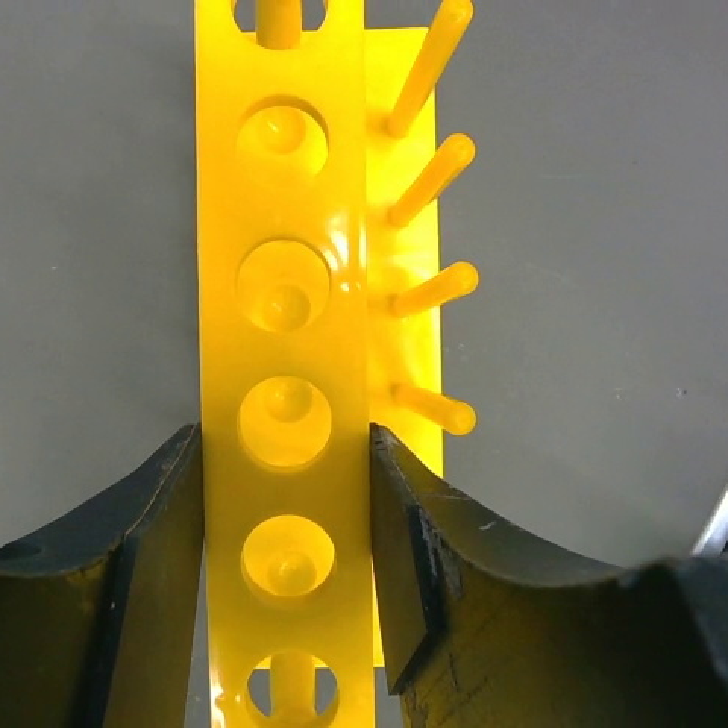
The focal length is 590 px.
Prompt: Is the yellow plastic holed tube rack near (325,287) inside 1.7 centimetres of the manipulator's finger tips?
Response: no

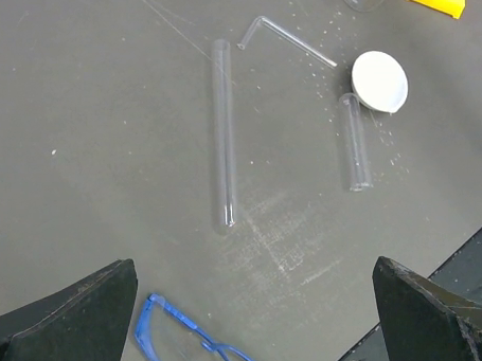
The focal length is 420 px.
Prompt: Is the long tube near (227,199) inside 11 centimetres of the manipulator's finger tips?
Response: no

